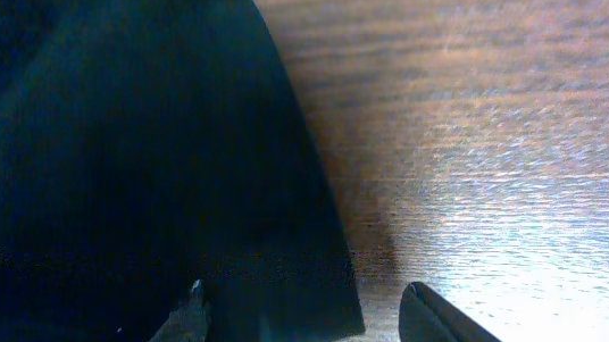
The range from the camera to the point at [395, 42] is 10 centimetres.
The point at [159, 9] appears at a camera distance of 10 centimetres.
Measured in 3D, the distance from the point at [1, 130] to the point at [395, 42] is 12 centimetres.
